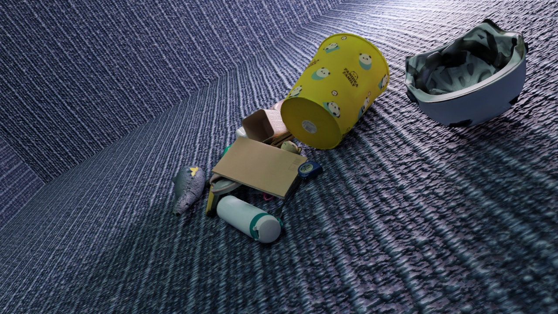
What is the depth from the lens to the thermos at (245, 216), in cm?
92.5
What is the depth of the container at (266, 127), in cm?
121.5
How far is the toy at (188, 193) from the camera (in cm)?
129.2
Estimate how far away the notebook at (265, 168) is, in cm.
105.0
